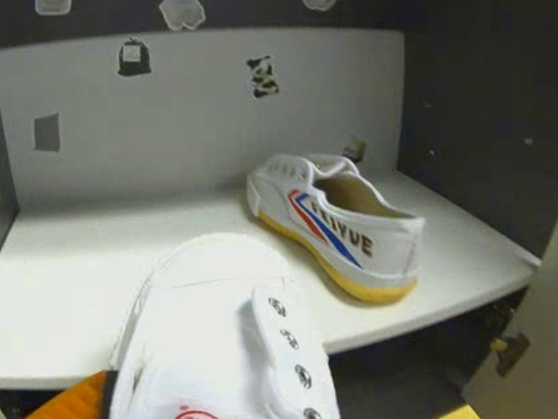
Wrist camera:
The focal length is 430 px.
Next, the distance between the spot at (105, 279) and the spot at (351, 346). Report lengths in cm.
19.8

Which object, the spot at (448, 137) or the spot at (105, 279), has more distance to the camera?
spot at (448, 137)

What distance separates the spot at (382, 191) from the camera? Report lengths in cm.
51.1

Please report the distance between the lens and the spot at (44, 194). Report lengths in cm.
40.9

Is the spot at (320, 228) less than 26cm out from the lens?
no

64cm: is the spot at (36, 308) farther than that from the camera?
no

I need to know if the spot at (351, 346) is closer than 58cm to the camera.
yes

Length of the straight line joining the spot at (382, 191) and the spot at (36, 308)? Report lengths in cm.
40.3

